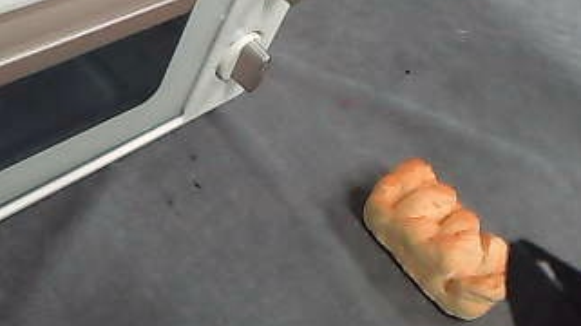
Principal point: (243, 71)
Estimate the camera-relative 3D coordinates of the golden-orange bread. Units: millimeters. Axes: x right, y down, z forward.
(130, 116, 500)
